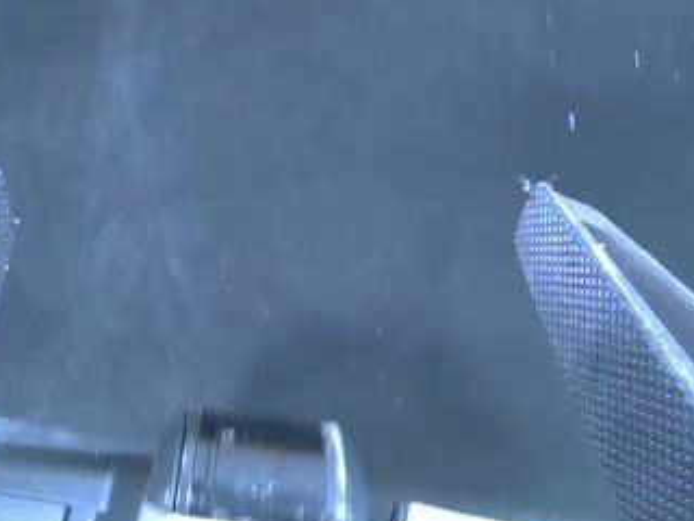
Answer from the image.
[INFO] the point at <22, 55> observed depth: 0.347 meters
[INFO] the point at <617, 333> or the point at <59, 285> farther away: The point at <59, 285>
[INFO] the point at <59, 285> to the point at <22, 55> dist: 0.125 meters
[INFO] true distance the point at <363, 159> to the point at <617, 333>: 0.271 meters
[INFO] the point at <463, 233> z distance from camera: 0.378 meters
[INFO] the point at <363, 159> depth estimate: 0.372 meters
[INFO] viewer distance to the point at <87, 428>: 0.342 meters
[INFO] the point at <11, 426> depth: 0.337 meters
